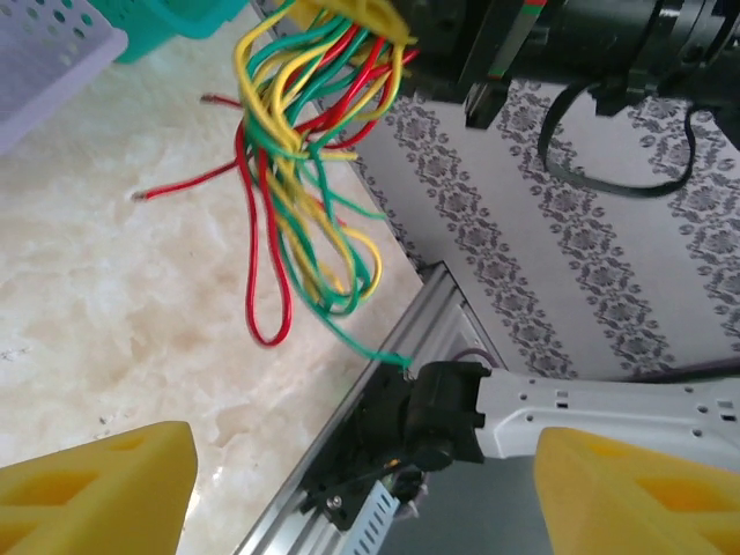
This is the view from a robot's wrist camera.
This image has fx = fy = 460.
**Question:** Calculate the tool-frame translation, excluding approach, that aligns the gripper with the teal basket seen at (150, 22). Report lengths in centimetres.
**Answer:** 15.8 cm left; 9.8 cm up

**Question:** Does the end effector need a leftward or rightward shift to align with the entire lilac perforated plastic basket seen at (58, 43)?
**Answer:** left

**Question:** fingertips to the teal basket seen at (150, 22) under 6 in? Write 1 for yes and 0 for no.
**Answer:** 0

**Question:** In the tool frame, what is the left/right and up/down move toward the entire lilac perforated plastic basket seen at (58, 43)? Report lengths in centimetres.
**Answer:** 23.1 cm left; 8.4 cm up

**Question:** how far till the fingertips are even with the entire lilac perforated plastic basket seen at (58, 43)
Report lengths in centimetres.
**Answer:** 31.0 cm

